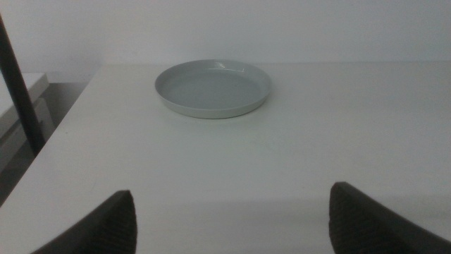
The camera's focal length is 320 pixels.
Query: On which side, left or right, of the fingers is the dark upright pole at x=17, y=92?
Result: left
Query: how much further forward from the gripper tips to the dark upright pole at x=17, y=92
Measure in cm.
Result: around 26.1 centimeters
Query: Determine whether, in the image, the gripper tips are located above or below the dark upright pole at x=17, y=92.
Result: below
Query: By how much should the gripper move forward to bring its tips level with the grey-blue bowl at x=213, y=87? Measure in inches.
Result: around 16.4 inches
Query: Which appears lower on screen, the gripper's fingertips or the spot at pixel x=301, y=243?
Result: the spot at pixel x=301, y=243
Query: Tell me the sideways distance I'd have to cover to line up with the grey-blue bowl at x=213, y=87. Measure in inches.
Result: 0.9 inches left
